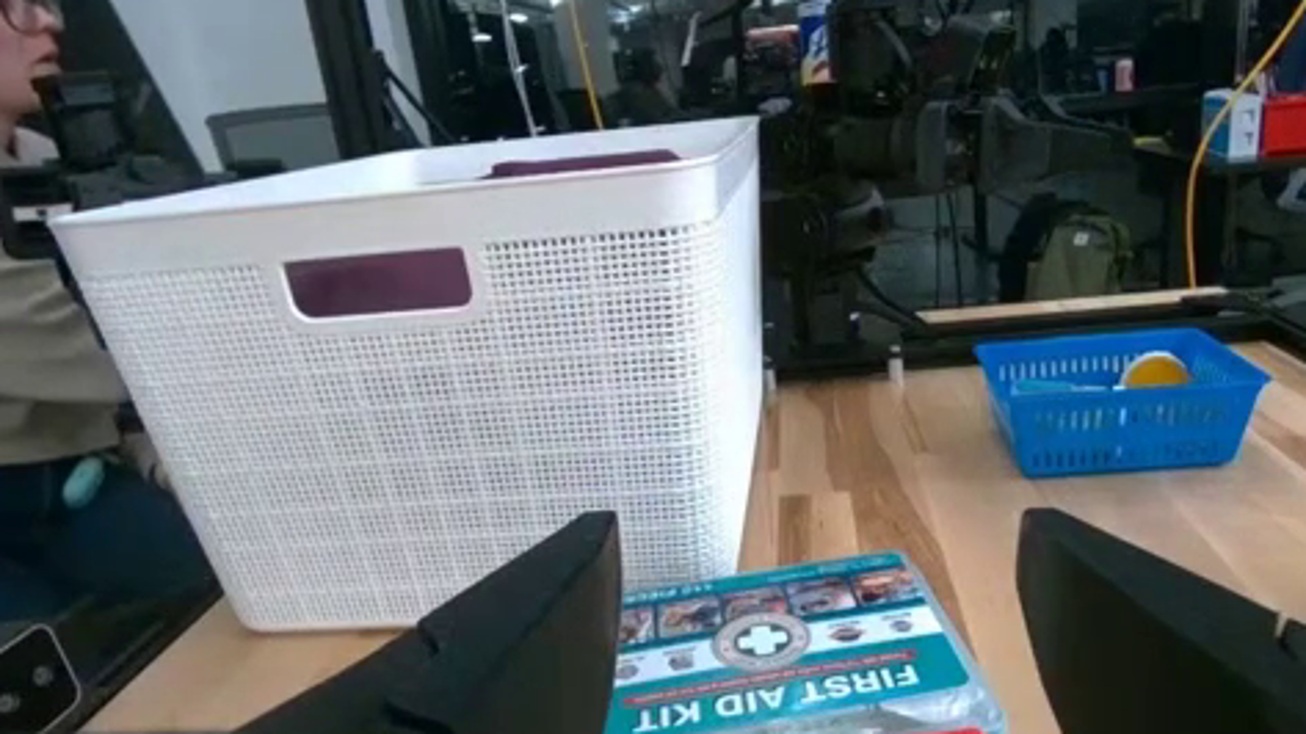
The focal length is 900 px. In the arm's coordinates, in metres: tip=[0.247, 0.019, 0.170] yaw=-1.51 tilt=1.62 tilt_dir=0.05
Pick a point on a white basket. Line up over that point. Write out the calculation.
White basket: at (462, 332)
Where the gripper would land: below the image
Gap right in the image ≈ -0.138 m
Gap up in the image ≈ 0.277 m
Image right, in the arm's axes = (cos(yaw), sin(yaw)) = (cos(-1.51), sin(-1.51)) = (0.061, -0.998)
Image up, in the arm's axes = (-sin(yaw), cos(yaw)) = (0.998, 0.061)
Move = gap right * image right + gap up * image up = -0.138 * (0.061, -0.998) + 0.277 * (0.998, 0.061) = (0.268, 0.155) m
Target = tip + move = (0.247, 0.019) + (0.268, 0.155) = (0.515, 0.174) m
Length of the move = sqrt(0.268^2 + 0.155^2) = 0.310 m
Lined up already (within 0.02 m)? 0.310 >= 0.02, so no
